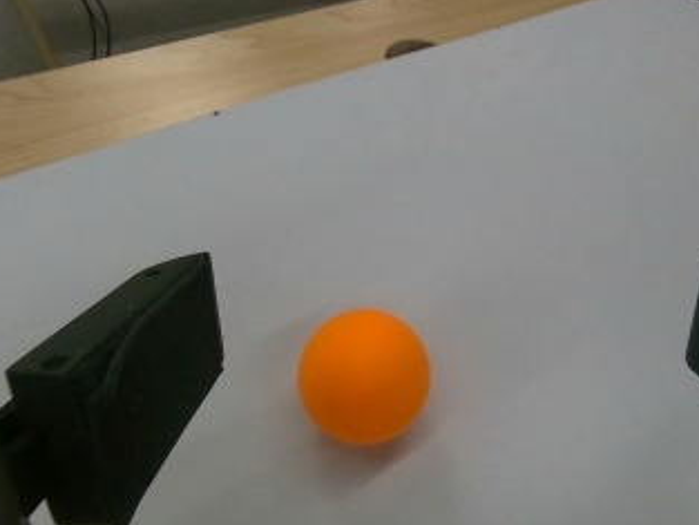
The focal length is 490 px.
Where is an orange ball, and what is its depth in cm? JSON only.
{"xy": [365, 378], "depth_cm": 13.8}
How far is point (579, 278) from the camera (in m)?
0.210
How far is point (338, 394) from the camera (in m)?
0.138
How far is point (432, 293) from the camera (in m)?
0.196
